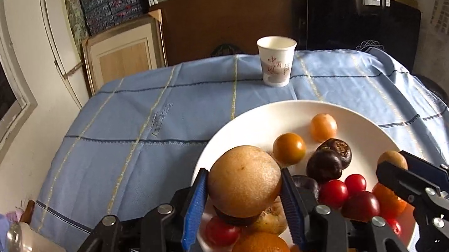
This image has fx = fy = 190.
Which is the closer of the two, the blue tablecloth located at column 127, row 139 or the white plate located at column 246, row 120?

I'd say the white plate.

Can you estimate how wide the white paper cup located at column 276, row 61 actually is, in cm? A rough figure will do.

roughly 6 centimetres

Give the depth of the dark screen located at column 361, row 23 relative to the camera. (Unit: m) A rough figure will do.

Around 0.91 metres.

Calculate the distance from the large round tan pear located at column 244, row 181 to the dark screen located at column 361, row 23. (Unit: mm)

Somewhere around 1283 millimetres.

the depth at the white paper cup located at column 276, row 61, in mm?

About 326 millimetres.

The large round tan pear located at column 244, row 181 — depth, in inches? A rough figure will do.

It's roughly 4 inches from the lens.

